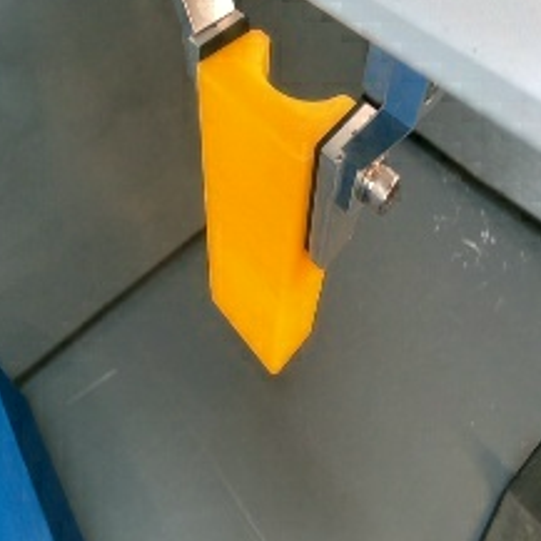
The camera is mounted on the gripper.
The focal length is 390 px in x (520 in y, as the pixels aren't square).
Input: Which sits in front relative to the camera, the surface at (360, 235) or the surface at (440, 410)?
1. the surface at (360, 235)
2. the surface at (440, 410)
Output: 2
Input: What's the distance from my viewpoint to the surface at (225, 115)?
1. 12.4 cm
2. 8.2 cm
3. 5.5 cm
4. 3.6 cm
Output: 1
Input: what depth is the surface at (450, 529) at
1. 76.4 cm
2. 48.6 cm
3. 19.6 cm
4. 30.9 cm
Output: 3
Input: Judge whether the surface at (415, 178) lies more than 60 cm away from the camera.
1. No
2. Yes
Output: 1
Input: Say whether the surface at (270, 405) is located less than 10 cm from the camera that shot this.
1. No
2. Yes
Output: 1
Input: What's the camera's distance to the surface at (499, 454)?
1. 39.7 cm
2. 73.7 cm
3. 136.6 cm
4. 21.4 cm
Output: 4
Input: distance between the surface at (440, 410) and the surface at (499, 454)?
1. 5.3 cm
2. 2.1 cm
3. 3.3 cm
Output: 3
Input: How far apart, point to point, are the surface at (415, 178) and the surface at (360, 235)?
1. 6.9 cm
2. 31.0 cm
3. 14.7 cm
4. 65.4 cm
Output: 1
